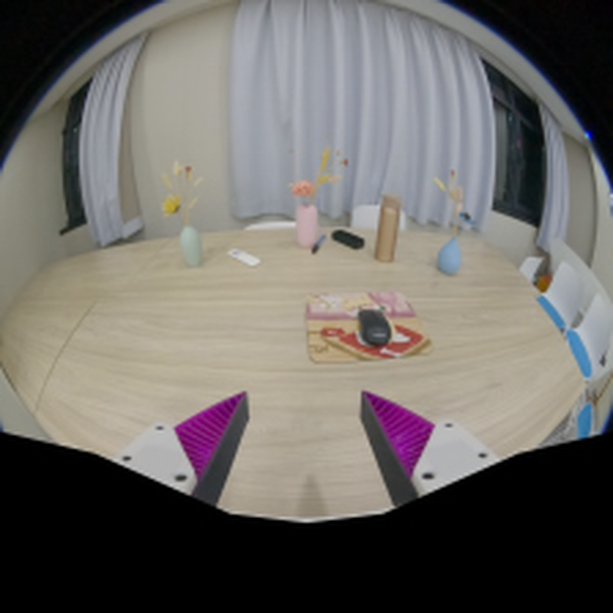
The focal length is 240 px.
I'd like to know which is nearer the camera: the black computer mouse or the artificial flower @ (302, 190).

black computer mouse

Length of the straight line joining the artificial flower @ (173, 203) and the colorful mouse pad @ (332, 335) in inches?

22.3

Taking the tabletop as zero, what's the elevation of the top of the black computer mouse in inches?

1.4

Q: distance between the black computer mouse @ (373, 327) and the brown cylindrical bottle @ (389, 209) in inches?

15.0

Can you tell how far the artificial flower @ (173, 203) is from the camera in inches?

22.3

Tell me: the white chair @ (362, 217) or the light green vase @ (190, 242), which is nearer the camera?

light green vase

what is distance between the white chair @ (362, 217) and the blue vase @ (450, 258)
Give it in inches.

28.2

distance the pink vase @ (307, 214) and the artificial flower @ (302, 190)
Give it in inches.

3.5

